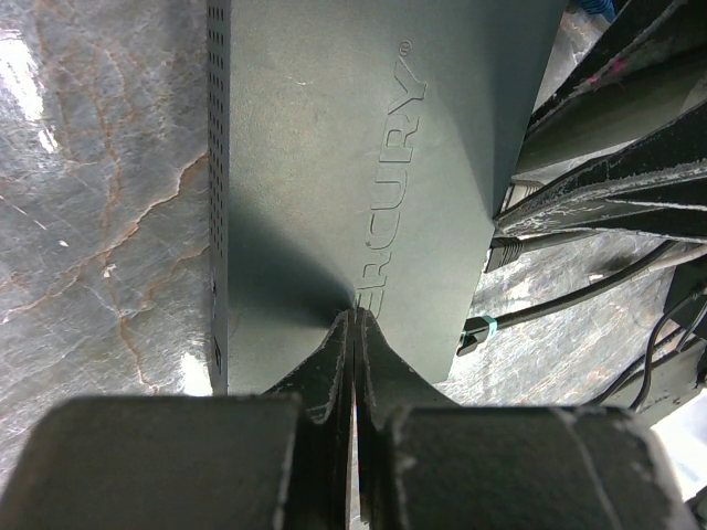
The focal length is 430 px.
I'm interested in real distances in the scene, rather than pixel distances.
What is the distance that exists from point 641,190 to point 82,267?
167mm

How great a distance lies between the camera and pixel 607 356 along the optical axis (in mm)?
332

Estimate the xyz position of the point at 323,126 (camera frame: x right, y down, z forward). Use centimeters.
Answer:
(-1.0, -3.7, 11.3)

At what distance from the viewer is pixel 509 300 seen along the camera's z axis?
236 millimetres

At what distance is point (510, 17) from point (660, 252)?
0.19 metres

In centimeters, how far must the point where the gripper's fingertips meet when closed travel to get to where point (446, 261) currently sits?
4.1

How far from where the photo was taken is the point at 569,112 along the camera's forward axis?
136mm

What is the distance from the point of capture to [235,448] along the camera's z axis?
31 mm

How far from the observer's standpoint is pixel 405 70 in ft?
0.38

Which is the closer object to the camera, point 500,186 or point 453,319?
point 500,186

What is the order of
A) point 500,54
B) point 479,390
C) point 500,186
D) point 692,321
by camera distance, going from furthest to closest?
1. point 692,321
2. point 479,390
3. point 500,186
4. point 500,54

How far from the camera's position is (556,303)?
0.23m

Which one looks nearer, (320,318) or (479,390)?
(320,318)

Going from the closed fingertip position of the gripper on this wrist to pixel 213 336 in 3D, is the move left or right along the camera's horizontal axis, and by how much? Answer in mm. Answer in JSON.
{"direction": "left", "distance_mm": 49}

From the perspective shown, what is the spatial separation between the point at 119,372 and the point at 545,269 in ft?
0.68

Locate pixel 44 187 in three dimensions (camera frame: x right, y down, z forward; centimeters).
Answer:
(-8.4, -2.1, 11.4)

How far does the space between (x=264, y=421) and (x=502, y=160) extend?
136mm

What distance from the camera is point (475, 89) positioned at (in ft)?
0.42

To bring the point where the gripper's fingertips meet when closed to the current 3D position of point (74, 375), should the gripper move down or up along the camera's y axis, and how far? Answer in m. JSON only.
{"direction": "down", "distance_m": 0.018}

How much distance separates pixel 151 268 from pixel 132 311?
0.057 feet

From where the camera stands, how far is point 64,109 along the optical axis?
0.352 feet

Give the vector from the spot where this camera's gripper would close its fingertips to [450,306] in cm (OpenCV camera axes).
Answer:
(3.8, -0.3, 2.4)

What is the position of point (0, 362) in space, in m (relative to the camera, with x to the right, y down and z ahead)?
(-0.110, 0.029, 0.131)

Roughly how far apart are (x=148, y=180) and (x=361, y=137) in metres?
0.06

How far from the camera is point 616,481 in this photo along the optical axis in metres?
0.03

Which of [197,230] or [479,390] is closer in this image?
[197,230]

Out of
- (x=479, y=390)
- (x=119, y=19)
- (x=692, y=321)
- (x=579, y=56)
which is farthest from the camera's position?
(x=692, y=321)
